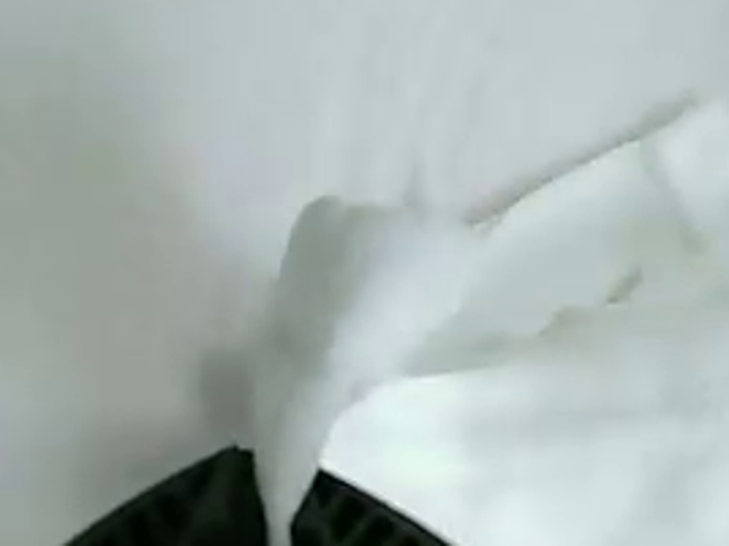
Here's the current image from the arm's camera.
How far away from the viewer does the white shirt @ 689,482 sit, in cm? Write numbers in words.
Twenty-three centimetres
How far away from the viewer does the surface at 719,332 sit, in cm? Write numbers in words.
Twenty-three centimetres
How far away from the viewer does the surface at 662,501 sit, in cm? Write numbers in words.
Twenty-three centimetres
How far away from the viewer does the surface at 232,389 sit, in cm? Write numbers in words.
Twenty-five centimetres
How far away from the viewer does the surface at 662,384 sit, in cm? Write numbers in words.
Twenty-three centimetres
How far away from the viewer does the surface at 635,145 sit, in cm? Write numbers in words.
Twenty-five centimetres
